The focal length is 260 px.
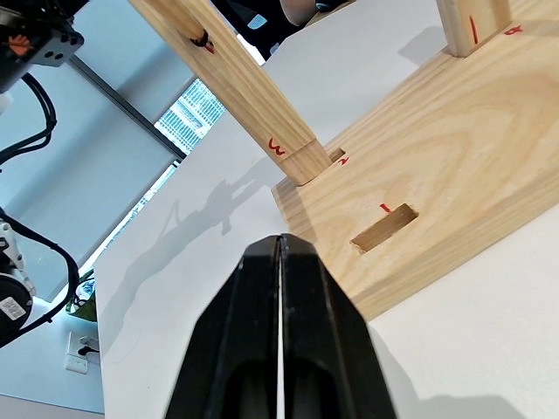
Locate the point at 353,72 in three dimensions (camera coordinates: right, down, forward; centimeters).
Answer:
(9.2, -18.8, 32.8)

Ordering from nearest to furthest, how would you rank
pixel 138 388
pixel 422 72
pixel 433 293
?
pixel 433 293 → pixel 422 72 → pixel 138 388

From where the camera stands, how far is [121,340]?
31.5cm

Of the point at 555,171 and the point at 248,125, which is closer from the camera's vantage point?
the point at 555,171

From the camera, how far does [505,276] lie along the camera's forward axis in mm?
121

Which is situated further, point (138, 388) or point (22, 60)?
point (138, 388)

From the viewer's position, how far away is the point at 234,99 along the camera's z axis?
186mm

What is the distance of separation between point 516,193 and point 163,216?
0.47m

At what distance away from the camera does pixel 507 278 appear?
0.12m

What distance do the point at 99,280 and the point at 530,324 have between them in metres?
0.58

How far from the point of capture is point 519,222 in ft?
0.41

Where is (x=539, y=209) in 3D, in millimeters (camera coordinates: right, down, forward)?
(122, -7, 124)

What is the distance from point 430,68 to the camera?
0.656ft

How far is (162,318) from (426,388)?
10.16 inches

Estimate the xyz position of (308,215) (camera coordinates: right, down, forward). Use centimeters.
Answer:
(2.2, -0.7, 19.6)

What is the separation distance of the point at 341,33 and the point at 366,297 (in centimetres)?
45.8

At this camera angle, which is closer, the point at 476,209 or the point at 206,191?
the point at 476,209

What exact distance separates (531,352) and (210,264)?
0.25m

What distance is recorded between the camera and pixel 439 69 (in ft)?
0.63

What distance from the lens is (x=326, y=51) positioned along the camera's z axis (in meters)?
0.43

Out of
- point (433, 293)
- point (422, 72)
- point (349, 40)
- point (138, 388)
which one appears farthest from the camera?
point (349, 40)

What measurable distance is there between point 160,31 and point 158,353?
0.867ft

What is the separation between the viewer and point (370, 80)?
0.29 m
